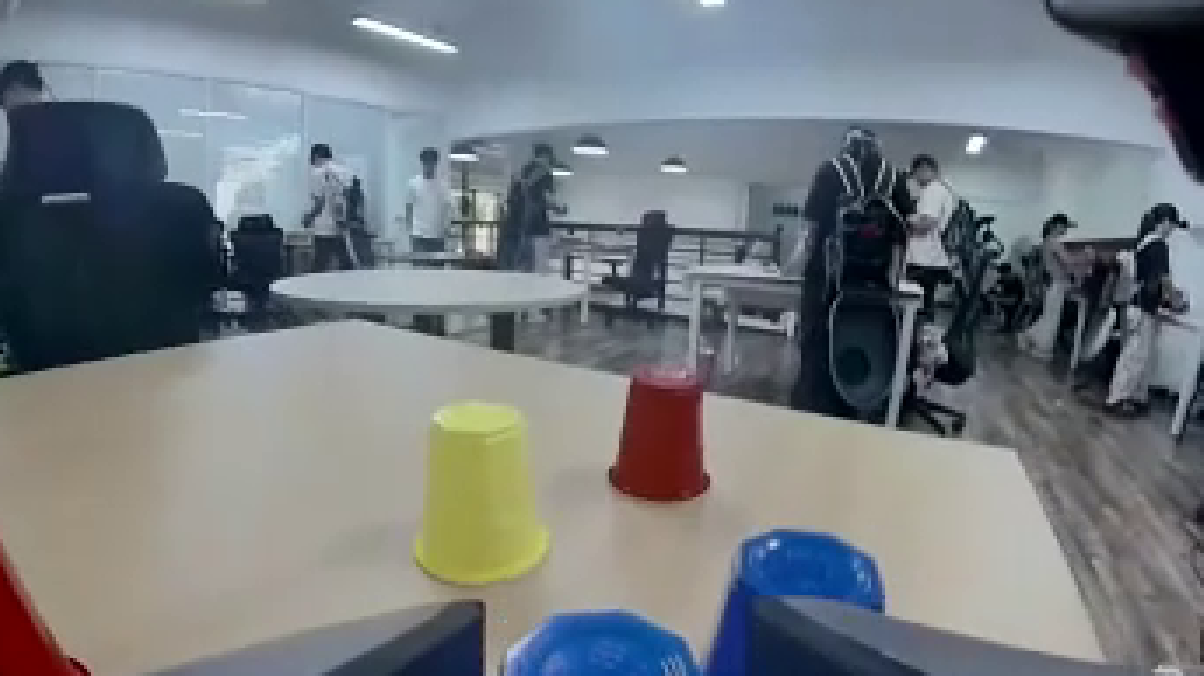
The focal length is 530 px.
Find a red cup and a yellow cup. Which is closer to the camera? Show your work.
Red cup: pixel (659, 436), depth: about 34.1 cm
Yellow cup: pixel (481, 499), depth: about 24.9 cm
Compare the depths: 24.9 < 34.1
Answer: yellow cup
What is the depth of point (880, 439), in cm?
47.7
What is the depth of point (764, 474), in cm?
39.2
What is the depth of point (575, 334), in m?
4.768
